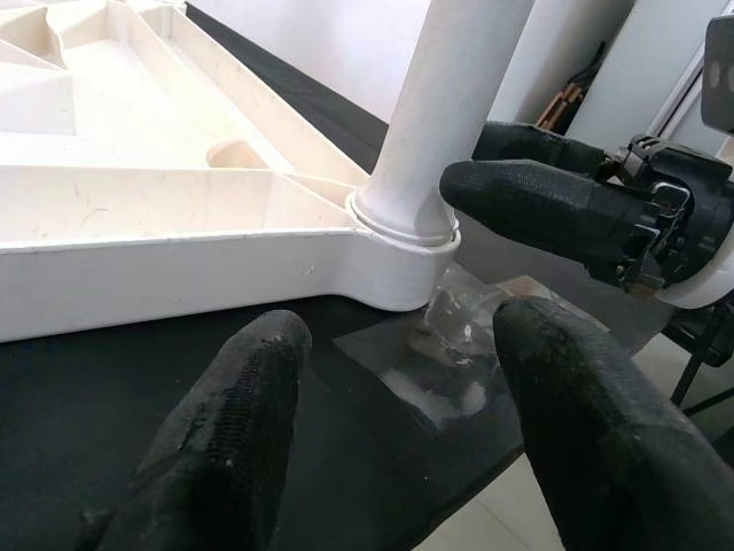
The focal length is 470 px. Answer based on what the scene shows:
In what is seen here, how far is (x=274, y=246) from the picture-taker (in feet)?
0.615

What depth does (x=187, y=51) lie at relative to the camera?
41.5 centimetres

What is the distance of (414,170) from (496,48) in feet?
0.179

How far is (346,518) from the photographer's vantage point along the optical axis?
0.139 metres

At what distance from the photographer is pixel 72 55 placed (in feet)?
1.163

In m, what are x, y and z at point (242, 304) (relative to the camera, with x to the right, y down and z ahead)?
(-0.052, 0.012, 0.192)

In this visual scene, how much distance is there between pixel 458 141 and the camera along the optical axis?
19.0cm

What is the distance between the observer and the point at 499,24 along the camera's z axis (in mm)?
163

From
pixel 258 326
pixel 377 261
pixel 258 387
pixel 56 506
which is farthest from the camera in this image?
pixel 377 261

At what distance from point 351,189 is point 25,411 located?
16.1 cm

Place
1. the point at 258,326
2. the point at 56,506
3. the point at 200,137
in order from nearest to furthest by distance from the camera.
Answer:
the point at 258,326 < the point at 56,506 < the point at 200,137

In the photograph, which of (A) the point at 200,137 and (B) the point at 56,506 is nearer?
(B) the point at 56,506

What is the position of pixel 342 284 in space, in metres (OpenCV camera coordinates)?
(-0.012, 0.005, 0.217)

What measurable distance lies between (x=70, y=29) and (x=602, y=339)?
448mm

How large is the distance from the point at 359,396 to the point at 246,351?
0.349 feet

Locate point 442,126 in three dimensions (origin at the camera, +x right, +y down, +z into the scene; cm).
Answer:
(2.9, -5.8, 18.5)

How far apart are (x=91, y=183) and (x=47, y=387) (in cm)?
7.7

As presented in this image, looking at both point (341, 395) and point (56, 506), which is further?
point (341, 395)

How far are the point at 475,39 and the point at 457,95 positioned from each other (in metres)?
0.020

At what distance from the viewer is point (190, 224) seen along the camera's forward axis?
202 millimetres

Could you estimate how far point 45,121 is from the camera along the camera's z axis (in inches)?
9.99

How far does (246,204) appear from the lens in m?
0.220

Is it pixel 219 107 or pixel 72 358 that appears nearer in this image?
pixel 72 358
